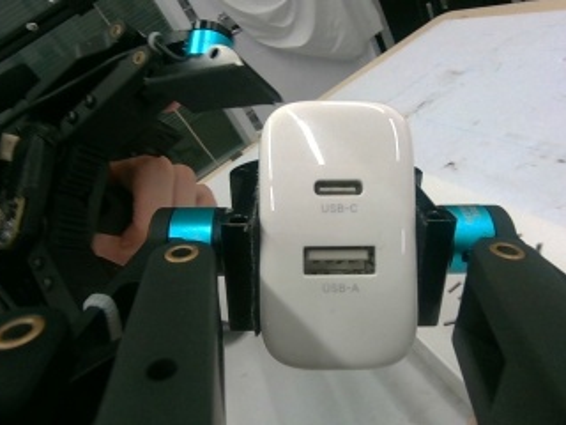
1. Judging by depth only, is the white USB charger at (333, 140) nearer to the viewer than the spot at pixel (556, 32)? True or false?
true
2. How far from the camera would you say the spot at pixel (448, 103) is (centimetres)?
approx. 37.9 centimetres
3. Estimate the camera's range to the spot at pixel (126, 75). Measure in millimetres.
approx. 133 millimetres
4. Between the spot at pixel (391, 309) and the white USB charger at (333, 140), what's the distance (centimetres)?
approx. 4.0 centimetres
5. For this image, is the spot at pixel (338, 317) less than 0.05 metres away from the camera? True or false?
false
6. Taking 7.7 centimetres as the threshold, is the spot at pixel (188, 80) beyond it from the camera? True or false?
true
